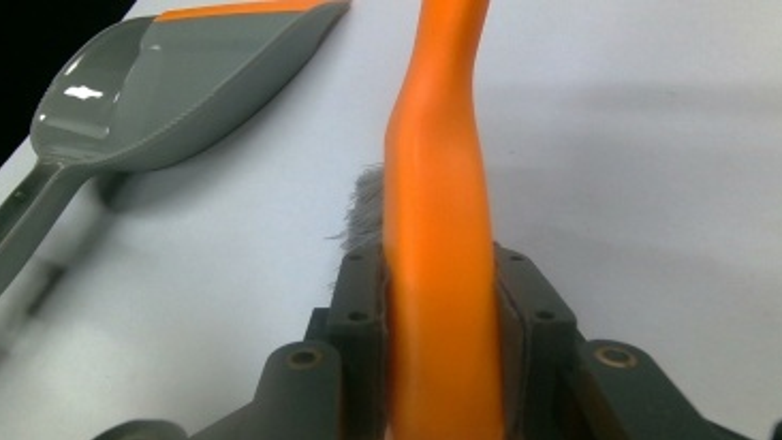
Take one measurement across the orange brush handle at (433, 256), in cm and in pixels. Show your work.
True size ≈ 2.0 cm
Edges: (387, 256), (492, 256)
Apparent size = 492 - 387 = 105 px
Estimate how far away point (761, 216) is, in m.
0.124
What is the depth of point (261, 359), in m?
0.169
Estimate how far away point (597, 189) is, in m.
0.147
